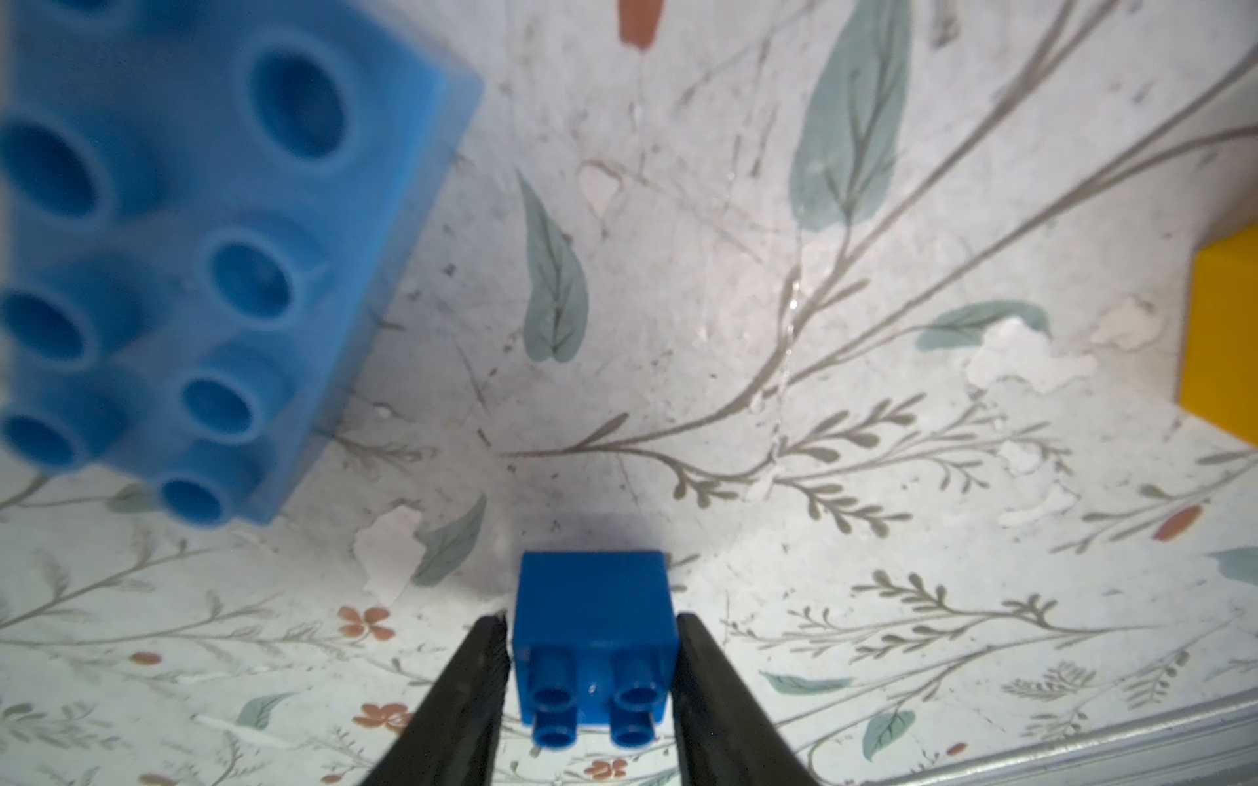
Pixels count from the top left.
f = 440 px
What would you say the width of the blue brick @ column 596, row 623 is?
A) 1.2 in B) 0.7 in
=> A
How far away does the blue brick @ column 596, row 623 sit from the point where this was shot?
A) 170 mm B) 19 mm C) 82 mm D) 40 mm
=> C
